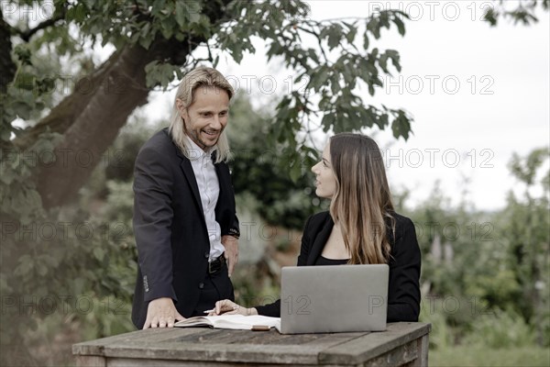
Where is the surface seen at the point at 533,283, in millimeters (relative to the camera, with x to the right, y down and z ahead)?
(3085, 1196, 18262)

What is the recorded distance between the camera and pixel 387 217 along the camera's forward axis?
20.4ft

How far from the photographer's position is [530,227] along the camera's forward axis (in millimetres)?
18217

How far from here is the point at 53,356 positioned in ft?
46.9

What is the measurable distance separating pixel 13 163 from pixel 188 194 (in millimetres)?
3078

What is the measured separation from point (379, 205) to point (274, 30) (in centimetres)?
306

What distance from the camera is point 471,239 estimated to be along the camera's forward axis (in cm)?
1933

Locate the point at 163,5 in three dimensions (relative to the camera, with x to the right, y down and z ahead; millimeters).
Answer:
(-619, -986, 8524)

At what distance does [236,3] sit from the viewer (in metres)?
9.37

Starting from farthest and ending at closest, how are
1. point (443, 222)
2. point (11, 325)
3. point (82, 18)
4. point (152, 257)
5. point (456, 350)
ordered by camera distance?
1. point (443, 222)
2. point (456, 350)
3. point (11, 325)
4. point (82, 18)
5. point (152, 257)

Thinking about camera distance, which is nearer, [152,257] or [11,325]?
[152,257]

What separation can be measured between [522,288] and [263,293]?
3.13 metres

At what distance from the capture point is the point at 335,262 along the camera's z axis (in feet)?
20.4

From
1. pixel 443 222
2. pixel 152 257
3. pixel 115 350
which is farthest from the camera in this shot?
pixel 443 222

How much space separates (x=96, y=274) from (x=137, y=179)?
164 inches

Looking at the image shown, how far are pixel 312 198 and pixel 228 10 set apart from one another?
436 inches

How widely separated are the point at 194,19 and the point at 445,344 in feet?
29.4

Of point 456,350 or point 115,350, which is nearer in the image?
point 115,350

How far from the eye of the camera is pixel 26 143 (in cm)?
1058

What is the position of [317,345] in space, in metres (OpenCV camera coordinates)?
(0.13, 0.48, 4.52)

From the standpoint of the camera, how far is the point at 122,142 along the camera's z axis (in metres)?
23.8

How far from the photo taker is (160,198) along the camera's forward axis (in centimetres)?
627

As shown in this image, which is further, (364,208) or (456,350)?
(456,350)
